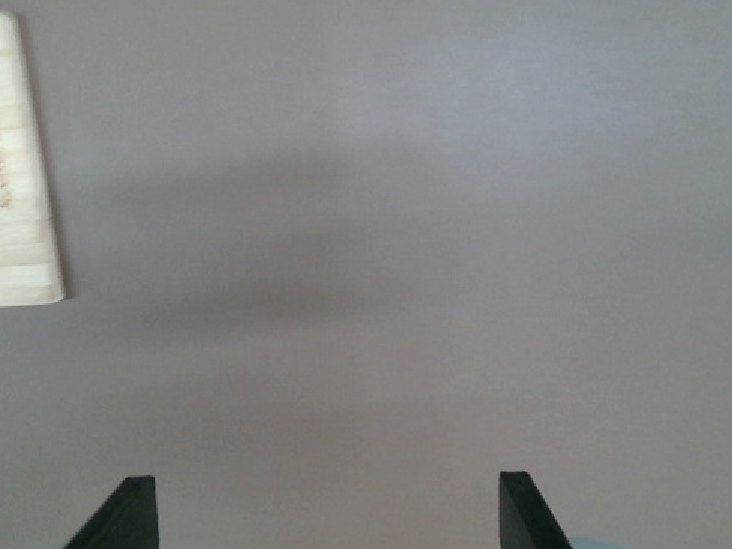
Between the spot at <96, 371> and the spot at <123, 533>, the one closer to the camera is the spot at <123, 533>.
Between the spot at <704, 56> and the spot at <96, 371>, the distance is 58.4 cm.
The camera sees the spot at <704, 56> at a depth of 45.1 cm.
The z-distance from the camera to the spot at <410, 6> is 45.2 cm.
